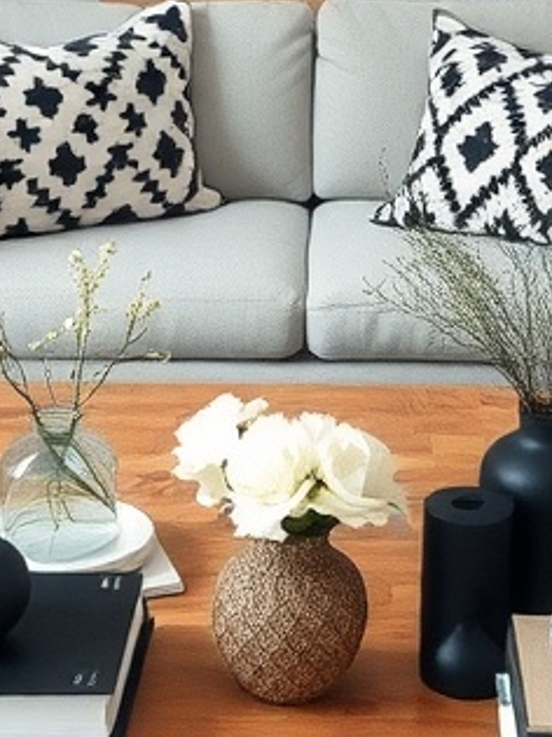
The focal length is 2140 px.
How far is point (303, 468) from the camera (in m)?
1.809
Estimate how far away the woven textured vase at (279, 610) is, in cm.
186.9
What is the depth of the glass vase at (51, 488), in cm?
210.5
